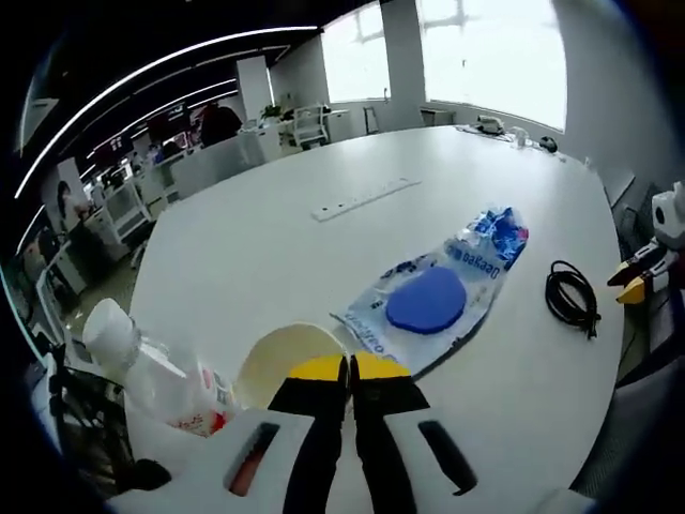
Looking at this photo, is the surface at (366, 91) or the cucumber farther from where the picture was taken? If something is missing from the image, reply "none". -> none
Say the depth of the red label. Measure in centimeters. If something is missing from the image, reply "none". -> 8.7
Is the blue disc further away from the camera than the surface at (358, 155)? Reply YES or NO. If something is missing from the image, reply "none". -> NO
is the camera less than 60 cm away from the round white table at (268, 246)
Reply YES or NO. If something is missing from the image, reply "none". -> YES
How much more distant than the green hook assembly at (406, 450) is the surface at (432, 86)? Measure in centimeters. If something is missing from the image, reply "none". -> none
